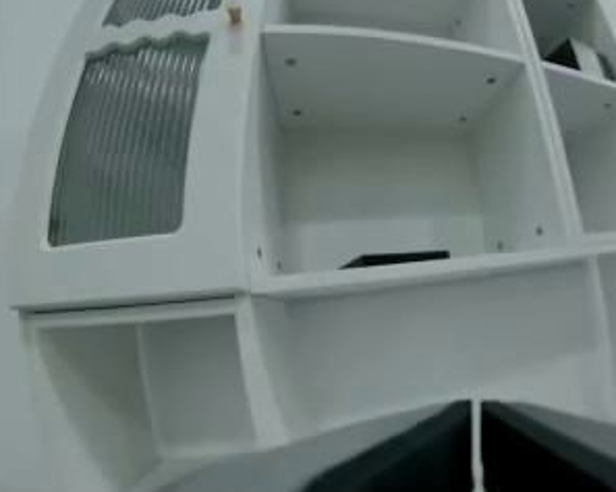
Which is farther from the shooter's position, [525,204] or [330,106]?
[330,106]

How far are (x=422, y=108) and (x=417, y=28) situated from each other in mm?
325

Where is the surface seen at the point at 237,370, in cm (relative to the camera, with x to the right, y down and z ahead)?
(-12.9, 20.6, 55.6)

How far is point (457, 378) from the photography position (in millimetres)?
530

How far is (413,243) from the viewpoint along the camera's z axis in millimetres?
578

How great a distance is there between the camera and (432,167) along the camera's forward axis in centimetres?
60.4

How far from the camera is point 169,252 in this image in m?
0.348

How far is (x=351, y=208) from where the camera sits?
23.58 inches

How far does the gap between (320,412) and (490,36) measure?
2.576ft

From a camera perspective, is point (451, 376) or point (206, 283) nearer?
point (206, 283)

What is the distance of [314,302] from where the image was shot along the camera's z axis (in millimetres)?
577

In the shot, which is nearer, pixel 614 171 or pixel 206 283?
pixel 206 283

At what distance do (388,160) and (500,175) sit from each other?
8.90 inches

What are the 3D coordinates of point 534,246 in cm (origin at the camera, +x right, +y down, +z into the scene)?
(34.5, -0.1, 40.1)

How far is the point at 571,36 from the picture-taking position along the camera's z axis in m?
0.516

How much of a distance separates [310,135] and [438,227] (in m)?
0.313

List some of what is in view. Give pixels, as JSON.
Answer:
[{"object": "thin dark slab", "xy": [393, 258]}]

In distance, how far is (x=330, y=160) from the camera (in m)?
0.618
